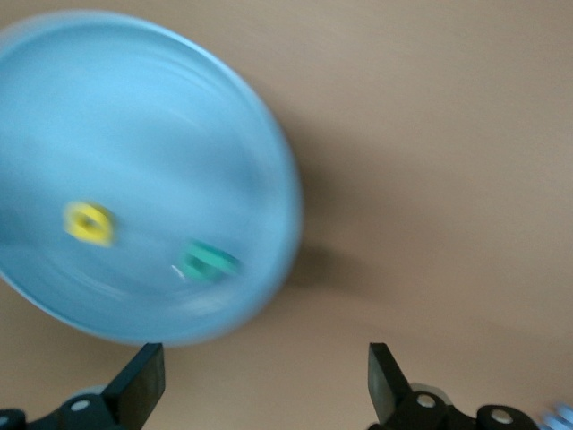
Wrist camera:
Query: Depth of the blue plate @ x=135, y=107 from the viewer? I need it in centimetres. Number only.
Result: 20.2
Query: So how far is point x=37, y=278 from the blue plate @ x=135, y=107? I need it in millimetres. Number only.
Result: 134
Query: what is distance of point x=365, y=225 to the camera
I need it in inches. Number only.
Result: 9.2
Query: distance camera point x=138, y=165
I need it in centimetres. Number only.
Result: 21.5
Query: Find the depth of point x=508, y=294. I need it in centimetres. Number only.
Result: 25.2
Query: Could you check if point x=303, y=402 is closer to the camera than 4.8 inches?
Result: no
